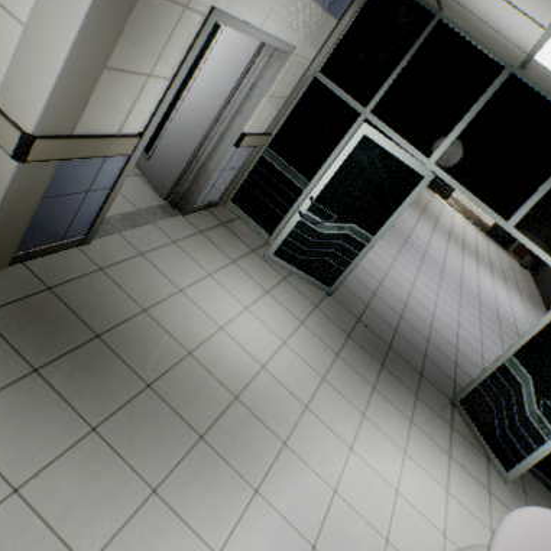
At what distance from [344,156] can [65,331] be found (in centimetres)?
315

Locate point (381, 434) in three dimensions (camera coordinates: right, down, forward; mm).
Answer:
(998, 1447, 4415)

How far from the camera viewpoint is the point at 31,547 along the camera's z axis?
2.35 metres

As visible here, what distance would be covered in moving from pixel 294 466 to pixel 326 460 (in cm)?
34

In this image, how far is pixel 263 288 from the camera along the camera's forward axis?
510 cm

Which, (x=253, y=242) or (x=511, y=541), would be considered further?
(x=253, y=242)

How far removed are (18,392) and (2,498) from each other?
58 centimetres

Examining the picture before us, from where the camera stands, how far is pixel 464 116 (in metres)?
4.62

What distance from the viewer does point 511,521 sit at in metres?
2.42

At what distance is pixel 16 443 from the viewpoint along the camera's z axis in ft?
8.60

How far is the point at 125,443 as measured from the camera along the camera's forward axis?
295 cm

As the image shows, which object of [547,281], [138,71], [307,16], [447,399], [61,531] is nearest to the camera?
[61,531]

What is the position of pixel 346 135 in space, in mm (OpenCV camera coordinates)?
(830, -1642, 5163)

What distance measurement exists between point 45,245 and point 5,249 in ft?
1.30

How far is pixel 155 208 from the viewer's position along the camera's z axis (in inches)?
197

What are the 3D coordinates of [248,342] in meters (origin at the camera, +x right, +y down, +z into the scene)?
(-0.23, 0.57, 4.29)

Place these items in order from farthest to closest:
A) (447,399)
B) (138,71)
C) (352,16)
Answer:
(447,399) > (352,16) > (138,71)

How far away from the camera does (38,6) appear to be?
232 cm

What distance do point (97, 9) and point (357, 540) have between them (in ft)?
12.0

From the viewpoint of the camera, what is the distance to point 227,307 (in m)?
4.49

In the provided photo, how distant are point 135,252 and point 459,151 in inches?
137

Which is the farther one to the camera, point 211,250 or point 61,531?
point 211,250

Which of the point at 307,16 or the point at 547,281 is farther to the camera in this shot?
the point at 547,281
